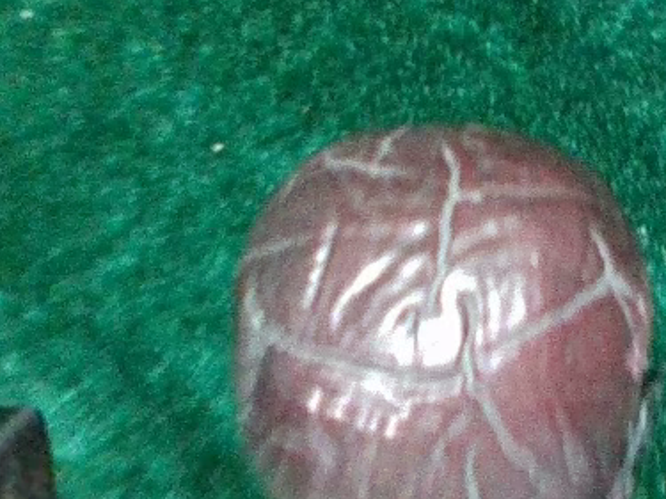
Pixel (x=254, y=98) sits 0.169m from the camera.
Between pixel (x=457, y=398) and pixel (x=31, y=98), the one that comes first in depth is pixel (x=457, y=398).
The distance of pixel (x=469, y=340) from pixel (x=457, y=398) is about 0.006m.
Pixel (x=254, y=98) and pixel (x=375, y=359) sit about 0.065m from each other.
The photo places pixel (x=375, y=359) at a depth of 0.117m.
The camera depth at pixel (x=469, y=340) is 0.115m.
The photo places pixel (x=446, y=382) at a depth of 0.116m.
